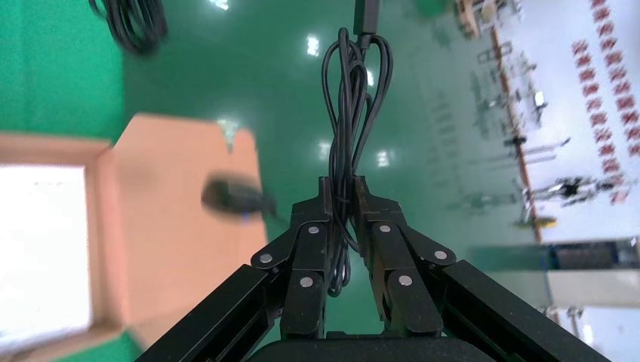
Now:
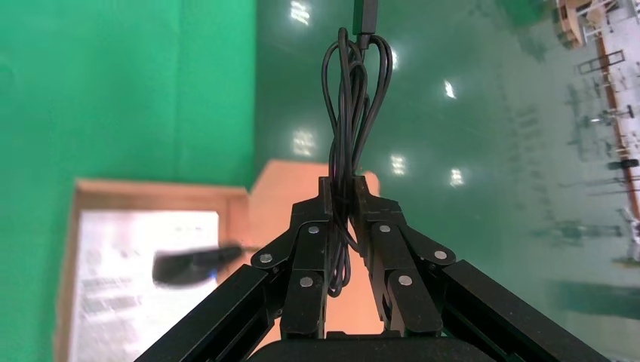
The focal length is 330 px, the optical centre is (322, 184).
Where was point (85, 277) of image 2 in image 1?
out of view
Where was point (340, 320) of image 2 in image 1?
[219, 267]
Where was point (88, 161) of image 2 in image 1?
out of view
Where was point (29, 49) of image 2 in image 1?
out of view
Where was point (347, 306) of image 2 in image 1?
[225, 255]
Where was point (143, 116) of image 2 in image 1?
out of view
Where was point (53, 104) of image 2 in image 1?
out of view
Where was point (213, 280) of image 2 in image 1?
[78, 237]
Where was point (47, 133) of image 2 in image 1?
out of view
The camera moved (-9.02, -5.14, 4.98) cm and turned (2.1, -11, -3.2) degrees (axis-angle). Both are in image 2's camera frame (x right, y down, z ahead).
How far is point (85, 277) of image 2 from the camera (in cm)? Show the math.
Match in image 1: out of view, so can't triangulate
Depth ≈ 32.7 cm
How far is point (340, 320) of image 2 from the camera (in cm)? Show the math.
Match in image 1: (219, 267)
Lens distortion: small
With the camera's turn undone = (219, 267) rotated by (-2.1, 11, 3.2) degrees = (280, 272)
Shift in x = 280 − 340 = -60 px
Pixels from centre = 280 − 322 = -42 px
Depth = (focal length × move right − pixels from centre × move ahead) ÷ shift = (330 × (-9.02) − (-42) × 4.98) ÷ (-60) = (-2976.6 − (-209.16)) ÷ (-60) = -2767.44 ÷ (-60) = 46.1 cm
